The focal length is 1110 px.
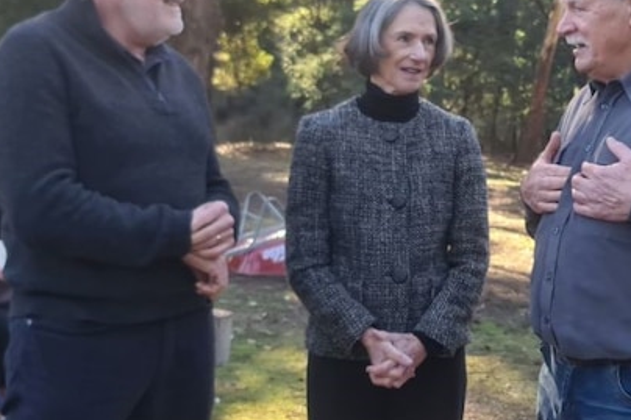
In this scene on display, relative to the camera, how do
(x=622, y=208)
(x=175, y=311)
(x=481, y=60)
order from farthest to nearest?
(x=481, y=60)
(x=175, y=311)
(x=622, y=208)

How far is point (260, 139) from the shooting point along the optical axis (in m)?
23.1

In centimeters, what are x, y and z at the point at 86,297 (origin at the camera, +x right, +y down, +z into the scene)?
(-50, 19, 249)

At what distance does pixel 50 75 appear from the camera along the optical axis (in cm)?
240

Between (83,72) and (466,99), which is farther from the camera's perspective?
(466,99)

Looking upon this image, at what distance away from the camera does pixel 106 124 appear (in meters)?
2.48

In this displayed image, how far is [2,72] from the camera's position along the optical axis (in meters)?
2.42

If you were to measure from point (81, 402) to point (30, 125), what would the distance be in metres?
0.61

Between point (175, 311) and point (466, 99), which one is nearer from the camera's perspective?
point (175, 311)

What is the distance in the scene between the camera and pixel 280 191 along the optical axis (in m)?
13.2

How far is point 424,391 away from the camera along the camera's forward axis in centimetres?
271

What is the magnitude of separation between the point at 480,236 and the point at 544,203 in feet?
1.20

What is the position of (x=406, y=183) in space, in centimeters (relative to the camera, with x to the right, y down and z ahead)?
(22, -6, 271)

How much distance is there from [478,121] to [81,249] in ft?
68.1

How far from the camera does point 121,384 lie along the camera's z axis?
2538 mm

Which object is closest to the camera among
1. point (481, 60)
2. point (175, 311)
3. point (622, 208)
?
point (622, 208)

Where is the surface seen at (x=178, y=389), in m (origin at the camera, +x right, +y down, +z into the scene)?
(-0.32, 0.42, 2.67)

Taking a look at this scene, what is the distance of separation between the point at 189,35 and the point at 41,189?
12266 millimetres

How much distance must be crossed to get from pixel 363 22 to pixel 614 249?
88cm

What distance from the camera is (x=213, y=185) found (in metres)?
2.88

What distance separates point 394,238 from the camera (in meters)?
2.70

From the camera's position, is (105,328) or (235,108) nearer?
(105,328)

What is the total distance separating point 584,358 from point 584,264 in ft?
0.64
